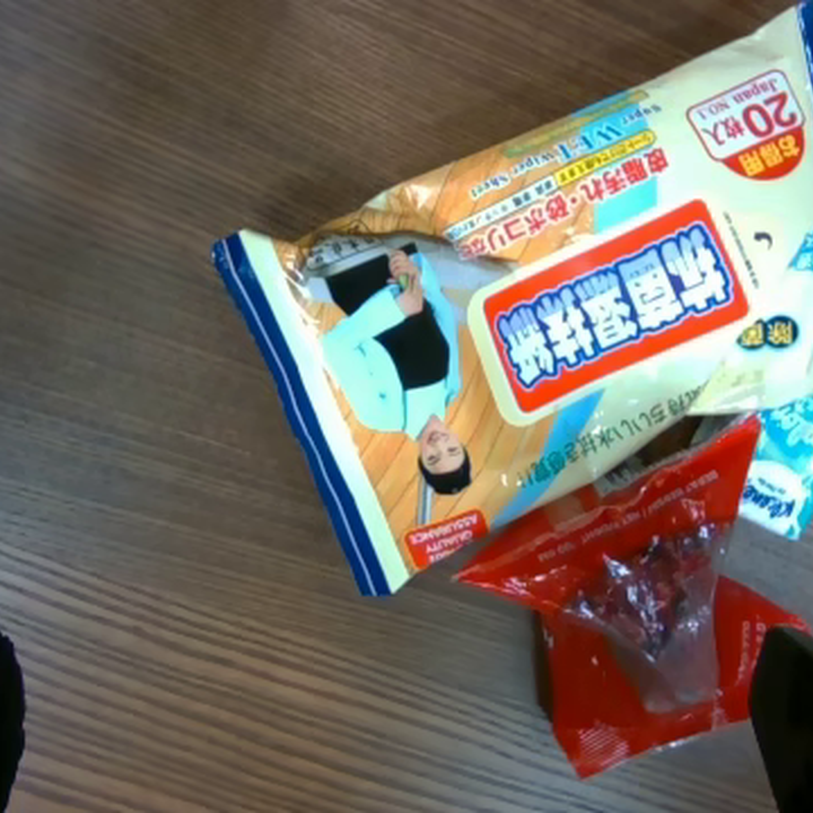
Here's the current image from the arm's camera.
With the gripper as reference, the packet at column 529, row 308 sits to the right.
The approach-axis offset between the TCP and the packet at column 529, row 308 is 17 centimeters.
